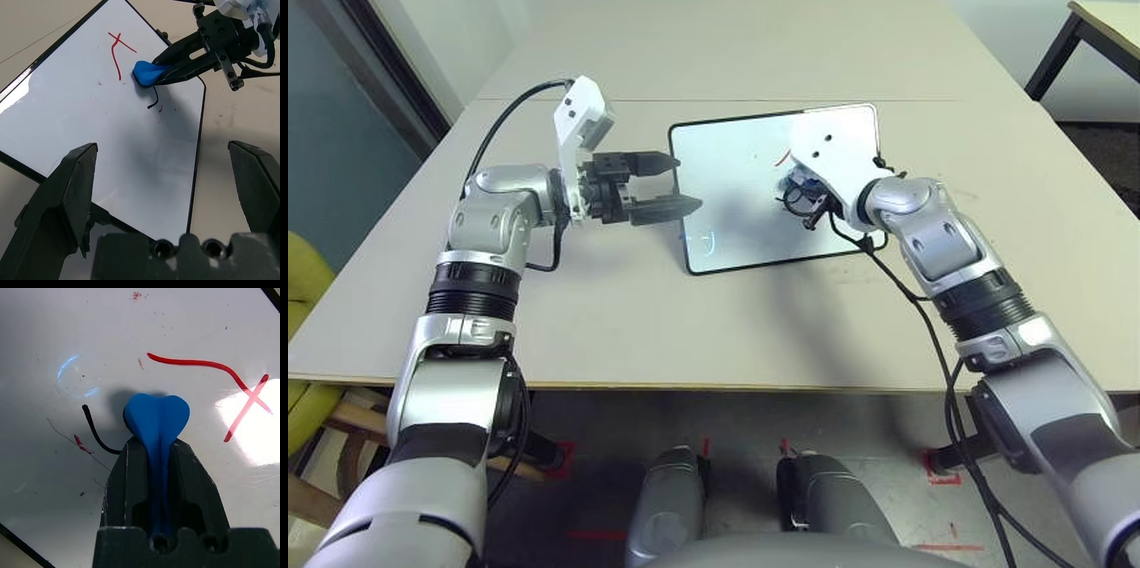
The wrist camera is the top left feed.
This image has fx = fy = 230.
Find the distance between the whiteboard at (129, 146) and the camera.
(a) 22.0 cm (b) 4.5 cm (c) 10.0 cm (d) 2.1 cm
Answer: a
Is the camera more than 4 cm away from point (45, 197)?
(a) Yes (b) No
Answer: a
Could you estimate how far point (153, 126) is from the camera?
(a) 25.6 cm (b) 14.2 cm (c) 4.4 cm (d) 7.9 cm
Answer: a
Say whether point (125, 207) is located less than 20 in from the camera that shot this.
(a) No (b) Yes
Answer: b
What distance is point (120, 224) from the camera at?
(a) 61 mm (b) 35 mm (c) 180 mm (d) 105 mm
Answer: c
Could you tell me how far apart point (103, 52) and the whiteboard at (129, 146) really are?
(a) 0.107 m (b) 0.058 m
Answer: a
